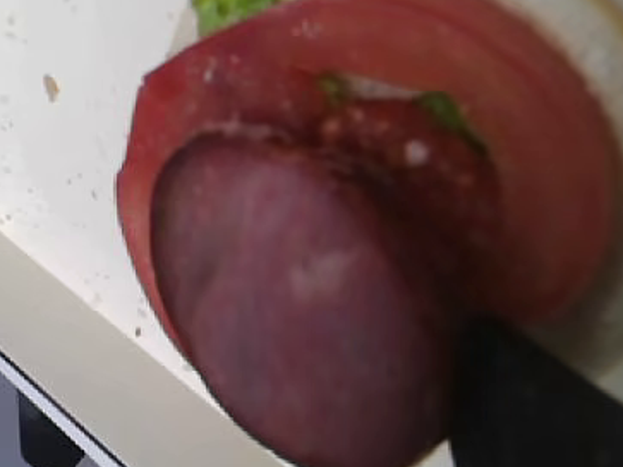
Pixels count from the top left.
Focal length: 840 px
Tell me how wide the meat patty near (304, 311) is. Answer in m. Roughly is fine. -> 0.06 m.
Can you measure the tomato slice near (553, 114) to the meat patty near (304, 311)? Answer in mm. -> 42 mm.
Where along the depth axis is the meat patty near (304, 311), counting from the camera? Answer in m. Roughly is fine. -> 0.12 m.
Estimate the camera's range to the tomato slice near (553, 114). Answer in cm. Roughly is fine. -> 11 cm.
